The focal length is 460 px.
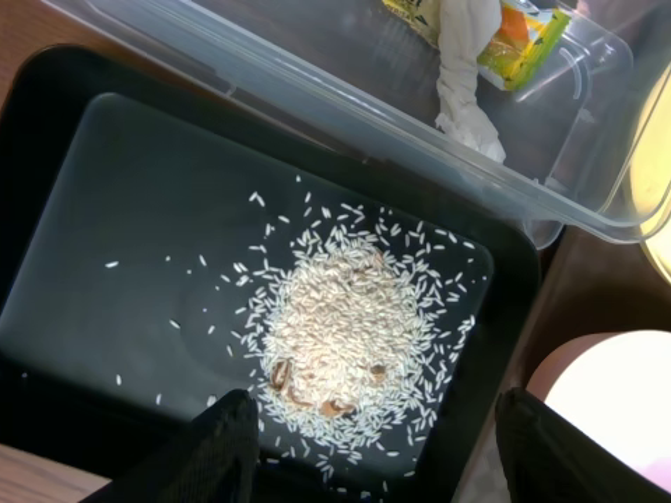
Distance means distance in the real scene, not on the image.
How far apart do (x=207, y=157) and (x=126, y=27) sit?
8.0cm

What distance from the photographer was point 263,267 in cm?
26.4

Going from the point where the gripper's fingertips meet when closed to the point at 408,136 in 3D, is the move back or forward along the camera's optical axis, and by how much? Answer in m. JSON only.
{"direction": "forward", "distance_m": 0.072}

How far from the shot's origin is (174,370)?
0.872 ft

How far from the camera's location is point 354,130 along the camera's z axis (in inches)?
8.58

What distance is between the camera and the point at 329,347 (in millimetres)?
264

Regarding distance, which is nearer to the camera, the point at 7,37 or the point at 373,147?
the point at 373,147

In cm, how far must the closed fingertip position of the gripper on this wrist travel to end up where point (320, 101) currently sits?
14.1

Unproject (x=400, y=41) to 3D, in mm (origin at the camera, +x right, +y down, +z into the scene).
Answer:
(38, -122, 260)

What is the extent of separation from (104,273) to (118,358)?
0.049 metres

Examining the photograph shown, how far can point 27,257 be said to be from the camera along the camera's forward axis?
263 mm

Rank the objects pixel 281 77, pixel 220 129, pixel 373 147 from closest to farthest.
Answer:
pixel 281 77
pixel 373 147
pixel 220 129

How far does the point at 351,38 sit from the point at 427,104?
0.188 feet

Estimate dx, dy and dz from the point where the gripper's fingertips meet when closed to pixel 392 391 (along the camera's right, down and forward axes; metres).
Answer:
(0.026, 0.049, 0.172)

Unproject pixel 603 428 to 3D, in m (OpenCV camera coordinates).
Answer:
(0.166, 0.110, 0.266)

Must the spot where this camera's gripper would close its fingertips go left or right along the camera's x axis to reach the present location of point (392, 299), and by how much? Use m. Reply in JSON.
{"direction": "right", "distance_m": 0.026}

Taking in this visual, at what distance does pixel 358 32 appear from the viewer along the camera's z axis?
0.261m

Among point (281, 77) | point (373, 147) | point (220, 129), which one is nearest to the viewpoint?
point (281, 77)

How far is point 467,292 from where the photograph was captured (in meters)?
0.267

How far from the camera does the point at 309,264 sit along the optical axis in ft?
0.865

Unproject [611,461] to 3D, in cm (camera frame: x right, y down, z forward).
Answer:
(3.8, 2.9, 5.9)

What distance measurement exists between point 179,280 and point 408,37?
0.192 meters

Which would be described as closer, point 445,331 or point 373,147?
point 373,147

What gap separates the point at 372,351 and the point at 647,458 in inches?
7.12

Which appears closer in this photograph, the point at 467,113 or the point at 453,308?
the point at 467,113

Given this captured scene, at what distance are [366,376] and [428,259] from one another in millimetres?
78

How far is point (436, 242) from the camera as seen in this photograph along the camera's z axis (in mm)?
266
